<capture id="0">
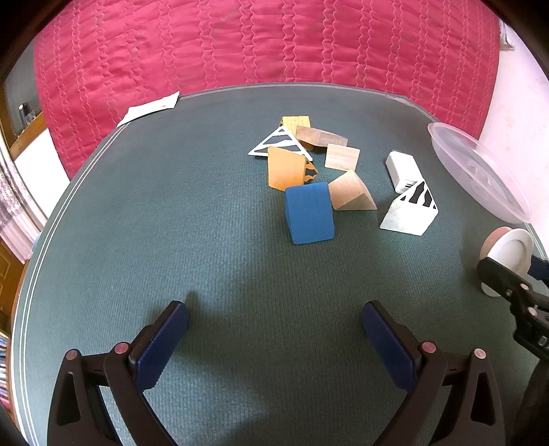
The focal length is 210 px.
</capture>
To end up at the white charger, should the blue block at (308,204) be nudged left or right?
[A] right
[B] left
[A]

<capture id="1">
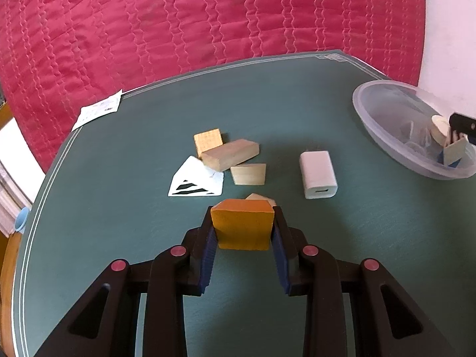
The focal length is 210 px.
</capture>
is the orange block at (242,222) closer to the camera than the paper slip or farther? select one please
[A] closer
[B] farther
[A]

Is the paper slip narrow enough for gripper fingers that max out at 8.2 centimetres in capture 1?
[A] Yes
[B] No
[A]

